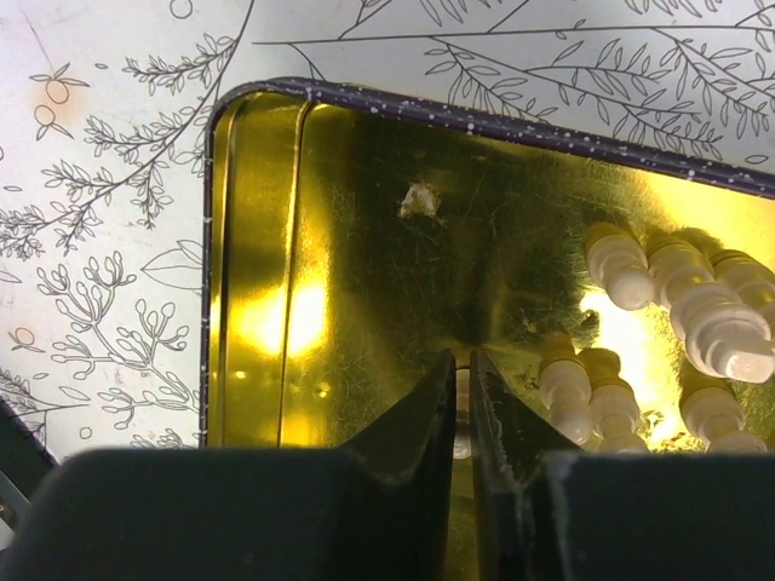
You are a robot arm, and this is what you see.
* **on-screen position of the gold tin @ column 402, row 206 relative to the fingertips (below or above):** above
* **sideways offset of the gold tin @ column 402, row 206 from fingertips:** 1.7 cm to the left
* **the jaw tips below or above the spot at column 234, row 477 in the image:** above
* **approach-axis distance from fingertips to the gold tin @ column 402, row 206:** 3.4 cm
